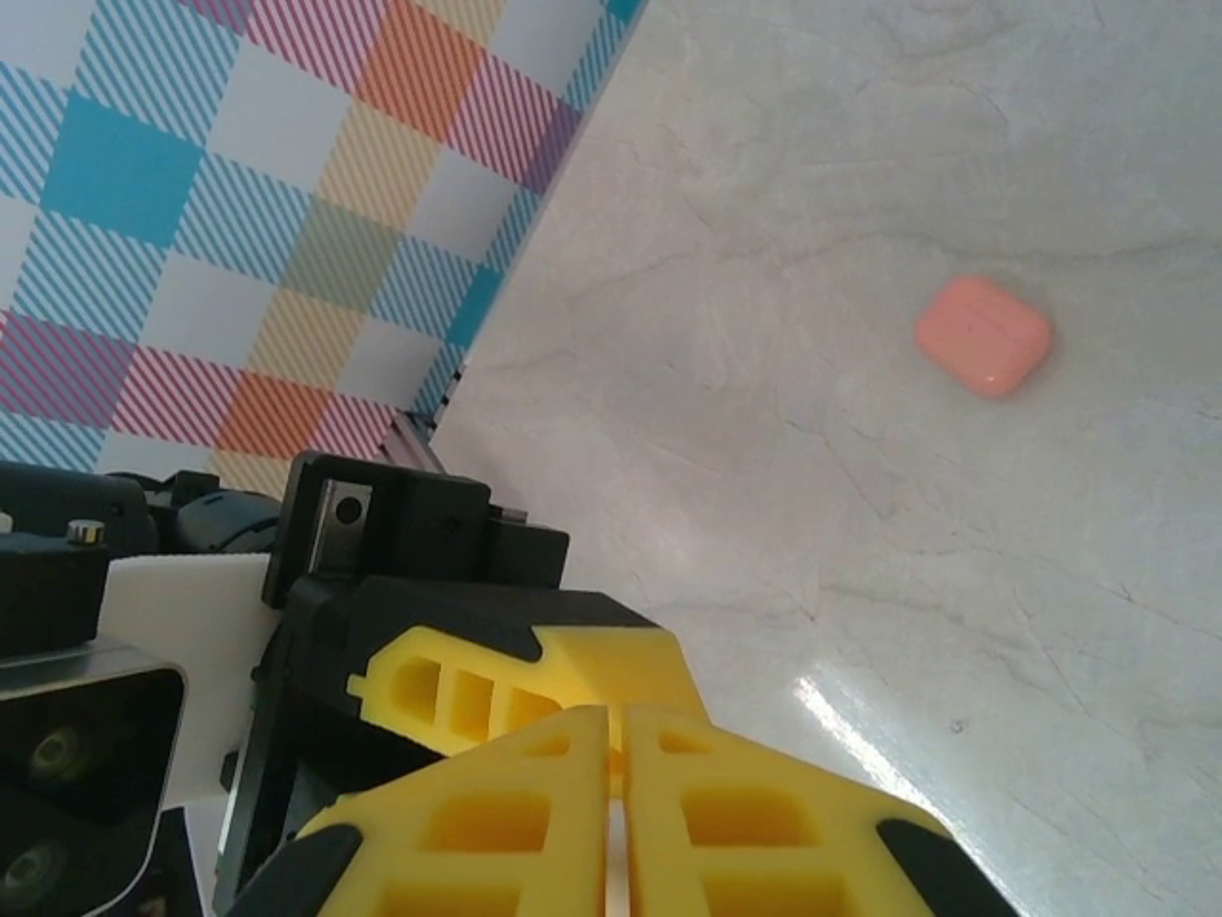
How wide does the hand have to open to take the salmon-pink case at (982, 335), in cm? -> 5.9 cm
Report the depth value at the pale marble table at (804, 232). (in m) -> 0.458 m
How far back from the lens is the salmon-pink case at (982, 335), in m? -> 0.350 m
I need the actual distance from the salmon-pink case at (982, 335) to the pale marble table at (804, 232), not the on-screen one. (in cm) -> 14.6 cm
